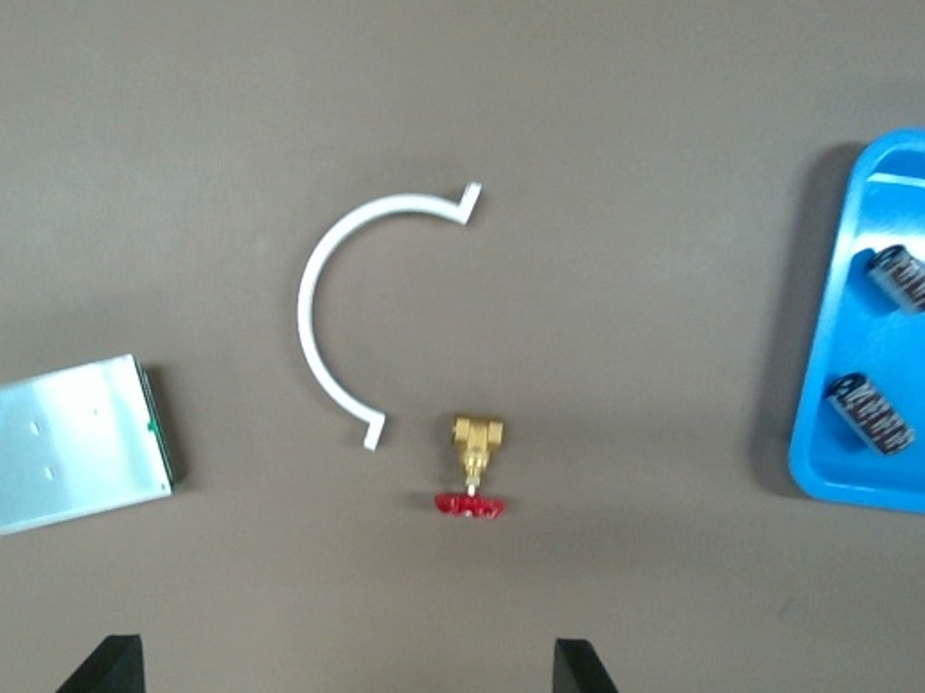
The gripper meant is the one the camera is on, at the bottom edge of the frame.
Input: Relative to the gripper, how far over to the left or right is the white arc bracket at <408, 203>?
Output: 2.1 cm to the right
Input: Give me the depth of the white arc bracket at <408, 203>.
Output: roughly 47.4 cm
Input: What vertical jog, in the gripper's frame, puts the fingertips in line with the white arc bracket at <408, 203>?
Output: 17.7 cm up
